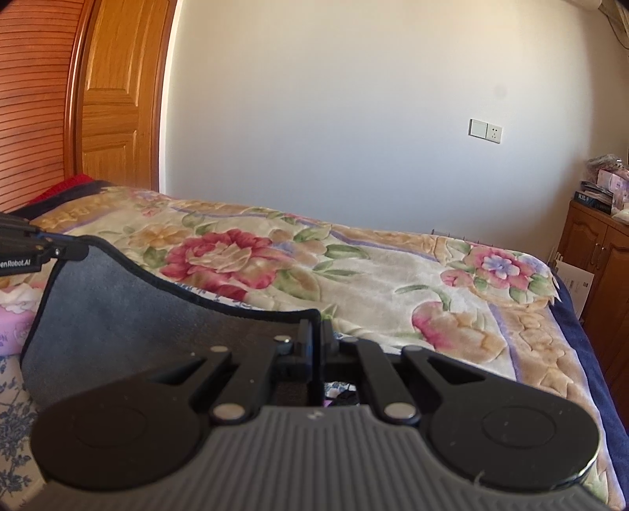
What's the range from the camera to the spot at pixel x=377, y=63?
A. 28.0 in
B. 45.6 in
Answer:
B. 45.6 in
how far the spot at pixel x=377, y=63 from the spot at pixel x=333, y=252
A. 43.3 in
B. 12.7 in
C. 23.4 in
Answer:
A. 43.3 in
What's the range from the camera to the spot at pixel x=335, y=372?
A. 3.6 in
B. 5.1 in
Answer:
A. 3.6 in
